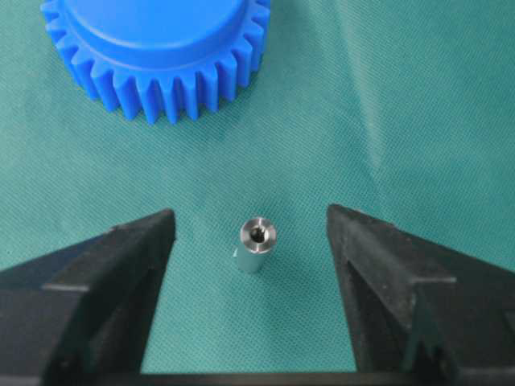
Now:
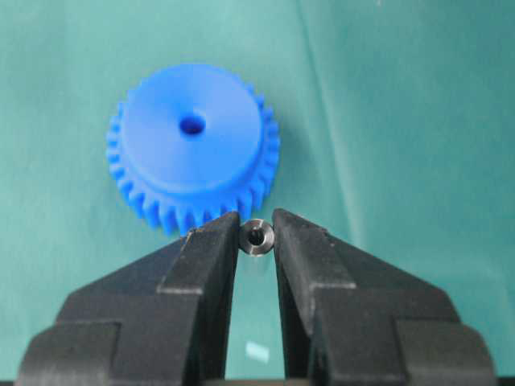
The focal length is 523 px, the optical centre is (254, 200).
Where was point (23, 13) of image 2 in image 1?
out of view
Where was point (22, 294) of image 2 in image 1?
out of view
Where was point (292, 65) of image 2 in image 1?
out of view
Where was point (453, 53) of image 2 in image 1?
out of view
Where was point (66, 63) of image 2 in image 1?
out of view
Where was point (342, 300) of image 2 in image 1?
on the gripper
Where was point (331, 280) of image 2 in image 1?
on the gripper
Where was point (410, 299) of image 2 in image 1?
on the gripper
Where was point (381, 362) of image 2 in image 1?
on the gripper
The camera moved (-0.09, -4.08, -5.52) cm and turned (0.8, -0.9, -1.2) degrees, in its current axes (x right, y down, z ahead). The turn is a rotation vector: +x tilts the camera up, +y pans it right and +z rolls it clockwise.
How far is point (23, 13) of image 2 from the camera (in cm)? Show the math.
Same point in image 1: out of view, so can't triangulate
Estimated depth ≈ 33.0 cm
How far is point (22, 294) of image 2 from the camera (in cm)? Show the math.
Same point in image 1: out of view, so can't triangulate
Estimated depth ≈ 27.9 cm
